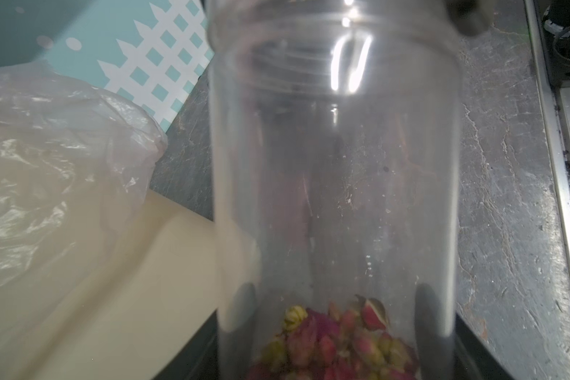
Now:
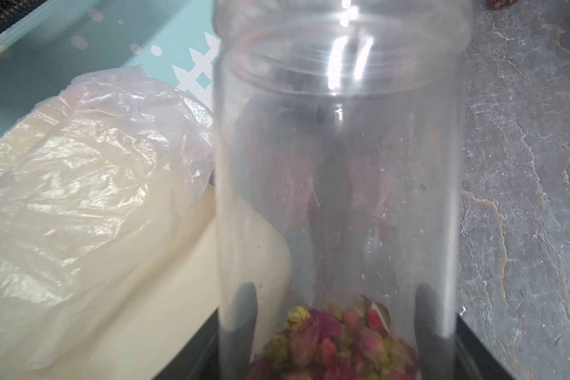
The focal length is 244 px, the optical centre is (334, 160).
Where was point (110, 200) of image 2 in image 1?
[15, 226]
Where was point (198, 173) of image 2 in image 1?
[133, 181]
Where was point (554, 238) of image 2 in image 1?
[497, 203]
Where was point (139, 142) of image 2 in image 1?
[49, 153]
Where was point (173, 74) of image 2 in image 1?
[100, 71]
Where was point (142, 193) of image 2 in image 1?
[60, 213]
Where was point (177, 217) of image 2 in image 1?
[111, 234]
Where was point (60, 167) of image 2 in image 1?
out of view
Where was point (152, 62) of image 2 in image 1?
[70, 58]
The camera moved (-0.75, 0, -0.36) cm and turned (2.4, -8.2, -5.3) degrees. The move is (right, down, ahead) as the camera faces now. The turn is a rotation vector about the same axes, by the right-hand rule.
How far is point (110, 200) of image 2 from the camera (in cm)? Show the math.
Same point in image 1: (15, 226)
Lens distortion: small
With the camera's turn undone = (15, 226) rotated by (-2.4, 8.2, 5.3) degrees = (89, 202)
Parallax in x = 89 - 110 = -21 px
Pixels from centre = 89 - 334 = -245 px
Depth = (focal length * move right - pixels from centre * move ahead) / parallax = (244 * (-0.75) - (-245) * (-0.36)) / (-21) = (-183 - 88.2) / (-21) = -271.2 / (-21) = 12.9 cm
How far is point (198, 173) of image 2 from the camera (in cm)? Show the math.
Same point in image 1: (133, 181)
Lens distortion: small
With the camera's turn undone = (133, 181) rotated by (-2.4, 8.2, 5.3) degrees = (184, 173)
Parallax in x = 184 - 198 = -14 px
Pixels from centre = 184 - 334 = -150 px
Depth = (focal length * move right - pixels from centre * move ahead) / parallax = (244 * (-0.75) - (-150) * (-0.36)) / (-14) = (-183 - 54) / (-14) = -237 / (-14) = 16.9 cm
